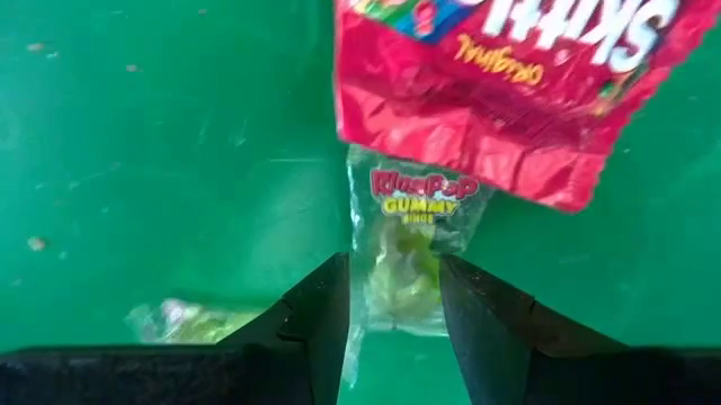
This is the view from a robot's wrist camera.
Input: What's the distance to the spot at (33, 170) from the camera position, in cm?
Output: I'd say 10.0 centimetres.
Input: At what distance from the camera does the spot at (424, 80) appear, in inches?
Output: It's 2.9 inches away.
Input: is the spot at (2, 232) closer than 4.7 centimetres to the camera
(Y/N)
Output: N.
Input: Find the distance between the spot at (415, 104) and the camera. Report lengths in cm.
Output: 7.5 centimetres, roughly.
